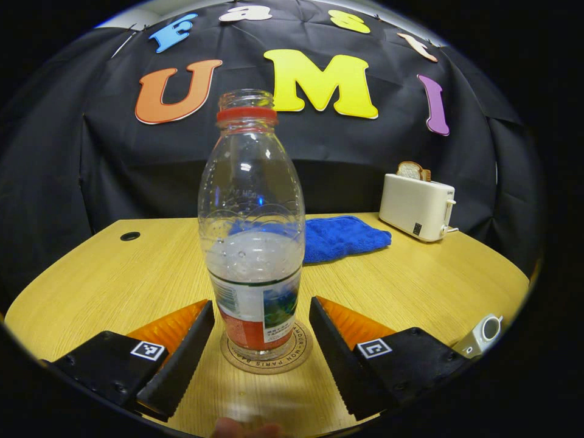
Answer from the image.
In this picture, how far from the camera is the round coaster at column 266, row 359? Give it in centimetres. 11.6
If I drew a straight line from the round coaster at column 266, row 359 to the spot at pixel column 388, row 228, how long would it be? Give it in centimetres. 44.8
For this image, determine the depth of the spot at pixel column 225, row 91. Give it in centimetres. 39.5
Which is the more faraway one, the spot at pixel column 415, row 202 or the spot at pixel column 309, row 142? spot at pixel column 309, row 142
What's the z-distance of the spot at pixel column 127, row 270 from the camera? Give it in centimetres. 21.7
Please tell me the depth of the spot at pixel column 370, row 156 as seen from the camera. Give it in centimetres. 49.9
Range to the spot at pixel column 356, row 116? Give it in centimetres. 45.7
